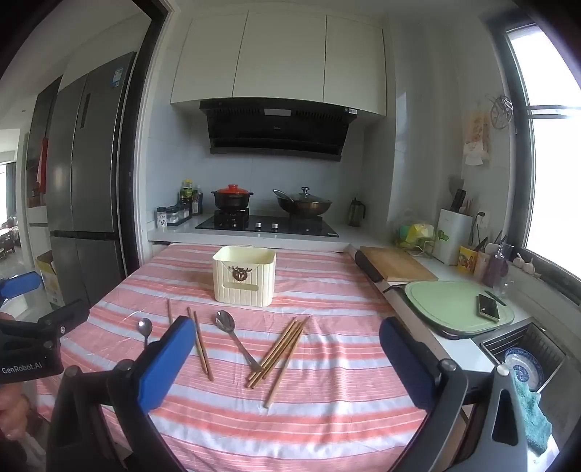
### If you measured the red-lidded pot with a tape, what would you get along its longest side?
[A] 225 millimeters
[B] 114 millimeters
[A]

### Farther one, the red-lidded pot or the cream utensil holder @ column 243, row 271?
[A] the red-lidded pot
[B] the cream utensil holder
[A]

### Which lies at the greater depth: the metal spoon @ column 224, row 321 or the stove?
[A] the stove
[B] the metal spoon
[A]

